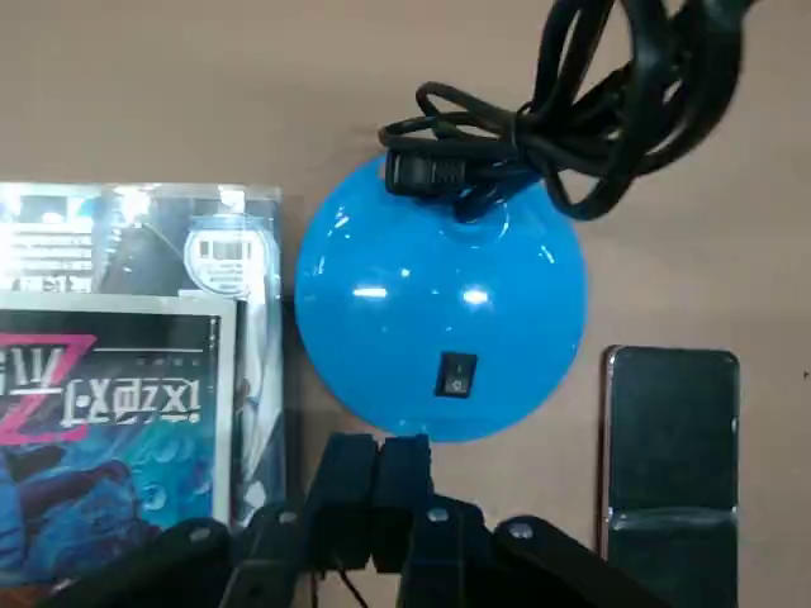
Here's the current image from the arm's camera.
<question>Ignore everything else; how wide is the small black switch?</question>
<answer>Roughly 1.4 cm</answer>
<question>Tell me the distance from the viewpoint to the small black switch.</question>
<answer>Roughly 19.9 cm</answer>
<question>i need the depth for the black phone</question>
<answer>Roughly 24.7 cm</answer>
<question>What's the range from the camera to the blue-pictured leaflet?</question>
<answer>Roughly 19.2 cm</answer>
